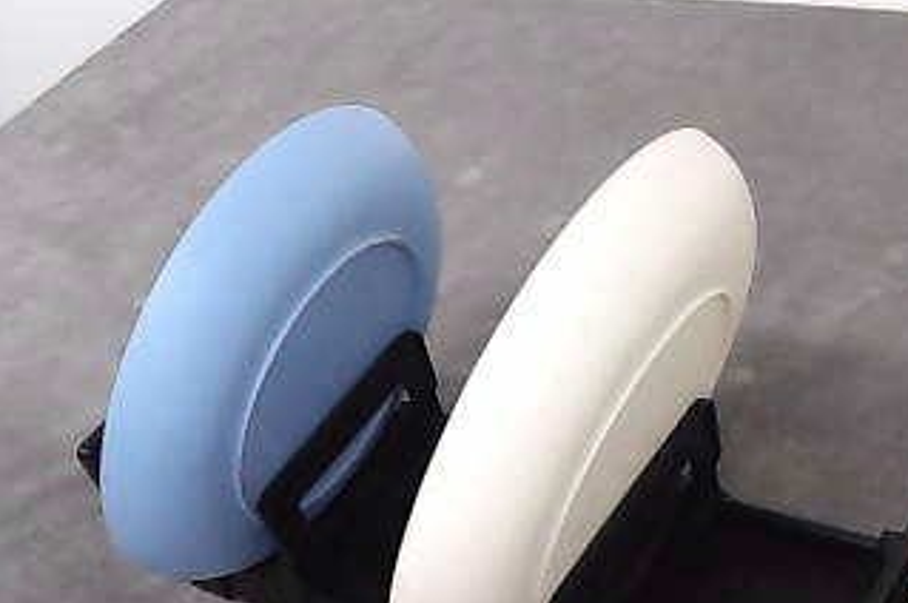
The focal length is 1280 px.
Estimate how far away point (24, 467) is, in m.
0.673
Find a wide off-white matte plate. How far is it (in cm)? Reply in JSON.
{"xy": [619, 328], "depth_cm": 35.2}
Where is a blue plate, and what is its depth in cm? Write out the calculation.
Pixel: (303, 268)
Edge pixels: (120, 548), (403, 138)
Apparent size = √((403 − 120)² + (548 − 138)²) = 498 px
True size ≈ 18.2 cm
Distance = focal length × true size ÷ apparent size = 1280 × 18.2 ÷ 498 = 46.8 cm
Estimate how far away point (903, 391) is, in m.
0.532
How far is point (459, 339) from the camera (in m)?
0.640
